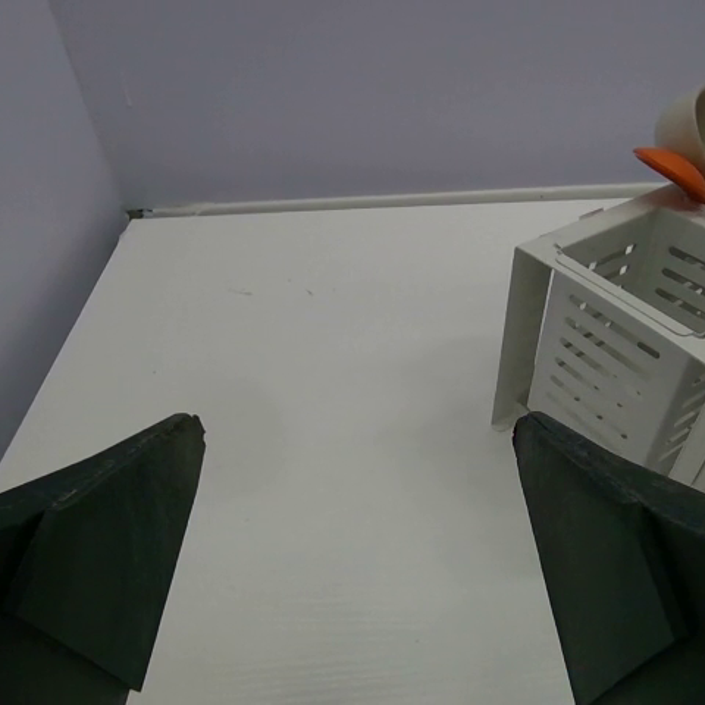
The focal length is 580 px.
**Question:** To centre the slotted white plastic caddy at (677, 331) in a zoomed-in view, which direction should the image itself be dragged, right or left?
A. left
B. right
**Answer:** A.

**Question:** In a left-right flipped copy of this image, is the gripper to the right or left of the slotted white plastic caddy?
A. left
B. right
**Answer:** B.

